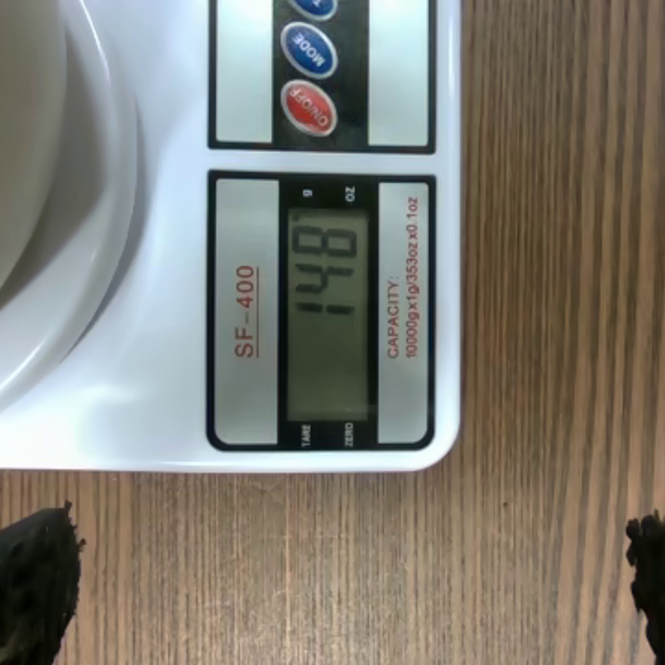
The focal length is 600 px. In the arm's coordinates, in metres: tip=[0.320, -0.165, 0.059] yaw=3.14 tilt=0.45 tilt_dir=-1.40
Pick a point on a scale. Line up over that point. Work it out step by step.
Scale: at (335, 460)
Going straight down, the gripper lands at: (386, 467)
Error right in the picture ≈ -0.012 m
Error up in the picture ≈ 0.001 m
Picture right, in the arm's axes = (cos(yaw), sin(yaw)) = (cos(3.14), sin(3.14)) = (-1.000, 0.002)
Picture up, in the arm's axes = (-sin(yaw), cos(yaw)) = (-0.002, -1.000)
Move = error right × picture right + error up × picture up = -0.012 × (-1.000, 0.002) + 0.001 × (-0.002, -1.000) = (0.012, -0.001) m
New position = tip + move = (0.320, -0.165) + (0.012, -0.001) = (0.332, -0.166) m
Distance to move = √(0.012² + (-0.001)²) = 0.012 m
Lined up already (within 0.02 m)? 0.012 < 0.02, so yes
